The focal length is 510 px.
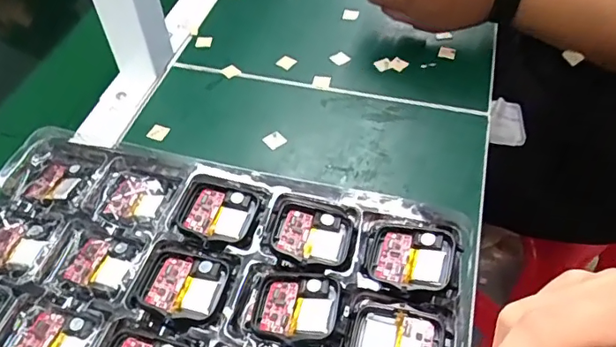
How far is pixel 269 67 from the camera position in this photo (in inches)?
19.28

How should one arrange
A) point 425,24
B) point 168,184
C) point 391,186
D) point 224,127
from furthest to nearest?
1. point 425,24
2. point 224,127
3. point 391,186
4. point 168,184

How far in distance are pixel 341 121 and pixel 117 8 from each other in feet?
0.688

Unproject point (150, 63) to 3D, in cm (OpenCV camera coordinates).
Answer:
(-14.4, -10.0, 46.5)

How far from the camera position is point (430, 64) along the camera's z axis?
1.608ft

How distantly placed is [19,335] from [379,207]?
0.206 metres

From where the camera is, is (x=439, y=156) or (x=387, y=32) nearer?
(x=439, y=156)

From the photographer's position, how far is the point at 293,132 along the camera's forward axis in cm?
43.1

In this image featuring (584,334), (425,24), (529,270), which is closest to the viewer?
(584,334)

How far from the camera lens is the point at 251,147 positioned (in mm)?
426

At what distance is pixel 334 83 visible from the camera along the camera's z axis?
0.472 m

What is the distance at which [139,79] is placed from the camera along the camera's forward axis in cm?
47.1

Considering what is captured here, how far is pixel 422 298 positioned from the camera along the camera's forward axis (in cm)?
25.3

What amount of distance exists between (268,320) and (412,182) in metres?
0.194

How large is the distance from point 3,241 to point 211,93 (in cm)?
22.5

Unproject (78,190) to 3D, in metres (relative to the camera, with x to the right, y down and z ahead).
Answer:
(-0.144, 0.011, 0.311)

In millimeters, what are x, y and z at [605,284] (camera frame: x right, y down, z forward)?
(115, 43, 199)

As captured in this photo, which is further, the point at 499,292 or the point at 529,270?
the point at 499,292

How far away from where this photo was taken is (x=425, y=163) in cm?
40.8

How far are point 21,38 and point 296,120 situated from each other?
106.1 centimetres

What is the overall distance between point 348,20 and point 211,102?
7.14 inches

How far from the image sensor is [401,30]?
0.521 meters
